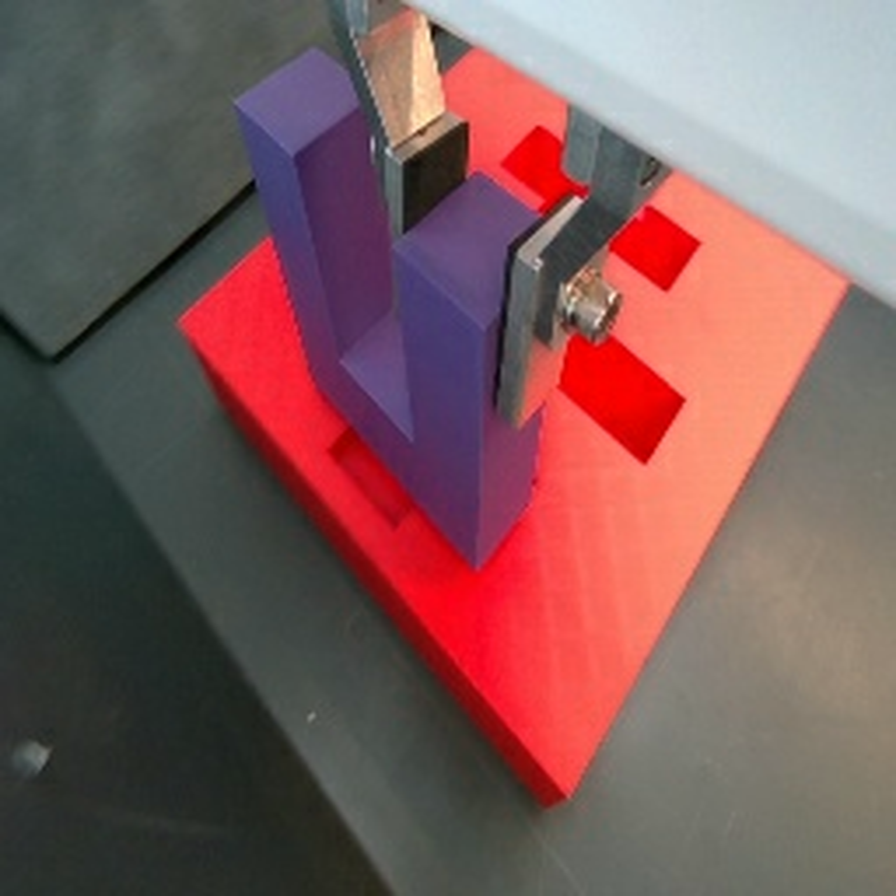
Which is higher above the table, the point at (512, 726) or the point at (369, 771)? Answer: It's the point at (512, 726).
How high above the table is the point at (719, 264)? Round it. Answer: It's 0.05m up.
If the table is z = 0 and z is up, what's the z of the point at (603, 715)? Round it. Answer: It's 0.05m up.
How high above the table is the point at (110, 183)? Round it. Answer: Its height is 0.04m.
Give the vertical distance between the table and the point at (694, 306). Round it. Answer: It's 0.05m up.
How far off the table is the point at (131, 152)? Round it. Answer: It's 0.04m up.
